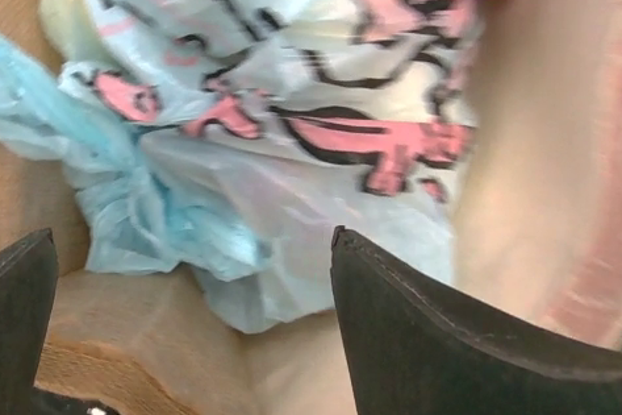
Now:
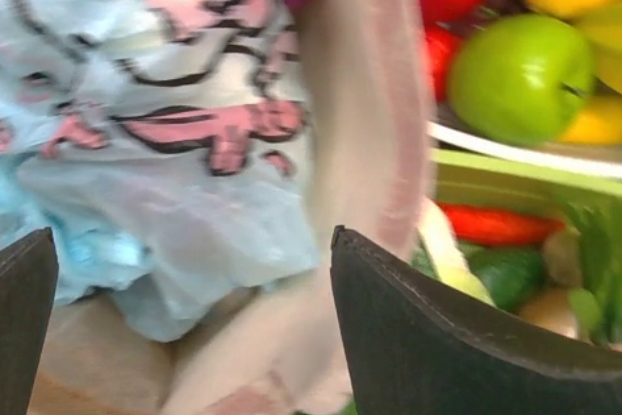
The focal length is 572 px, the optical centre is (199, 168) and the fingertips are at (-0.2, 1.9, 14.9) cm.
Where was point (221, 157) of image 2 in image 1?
[381, 177]
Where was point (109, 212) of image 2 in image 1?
[238, 204]
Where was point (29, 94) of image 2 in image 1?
[175, 55]
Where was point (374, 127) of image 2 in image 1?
[564, 183]
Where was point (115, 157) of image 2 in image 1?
[264, 151]
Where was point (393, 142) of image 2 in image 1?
[599, 216]
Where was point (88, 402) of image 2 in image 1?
out of view
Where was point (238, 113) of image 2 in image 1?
[411, 132]
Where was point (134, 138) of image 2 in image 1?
[294, 138]
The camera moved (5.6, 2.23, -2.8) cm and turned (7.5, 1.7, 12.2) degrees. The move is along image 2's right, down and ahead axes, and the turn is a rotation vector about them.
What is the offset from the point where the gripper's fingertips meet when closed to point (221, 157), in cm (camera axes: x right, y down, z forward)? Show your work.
Match in image 1: (381, 177)
Lens distortion: small
Corrected for the turn = (381, 177) rotated by (-7.5, -1.7, -12.2) degrees = (369, 214)
Parallax in x = 369 - 221 = 148 px
Pixels from centre = 369 - 199 = 170 px
Depth = (focal length * move right - pixels from centre * move ahead) / parallax = (572 * 5.6 - 170 * (-2.8)) / 148 = (3203.2 - (-476)) / 148 = 3679.2 / 148 = 24.9 cm
Right of the camera = (x - centre x) * depth / focal length = (221 - 199) * 24.9 / 572 = 1.0 cm
Down from the camera = (y - centre y) * depth / focal length = (157 - 168) * 24.9 / 572 = -0.5 cm
From the fingertips = (right, down, depth) - fingertips = (1.0, -0.5, 24.9) - (-0.2, 1.9, 14.9) = (1.2, -2.4, 10.0) cm
Between the fingers? no
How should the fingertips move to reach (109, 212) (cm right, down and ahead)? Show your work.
Match in image 1: (238, 204)
Lens distortion: small
Corrected for the turn = (238, 204) rotated by (-7.5, -1.7, -12.2) degrees = (236, 272)
Parallax in x = 236 - 109 = 127 px
Pixels from centre = 236 - 199 = 37 px
Depth = (focal length * move right - pixels from centre * move ahead) / parallax = (572 * 5.6 - 37 * (-2.8)) / 127 = (3203.2 - (-103.6)) / 127 = 3306.8 / 127 = 26.0 cm
Right of the camera = (x - centre x) * depth / focal length = (109 - 199) * 26.0 / 572 = -4.1 cm
Down from the camera = (y - centre y) * depth / focal length = (212 - 168) * 26.0 / 572 = 2.0 cm
From the fingertips = (right, down, depth) - fingertips = (-4.1, 2.0, 26.0) - (-0.2, 1.9, 14.9) = (-3.9, 0.1, 11.1) cm
Between the fingers? no
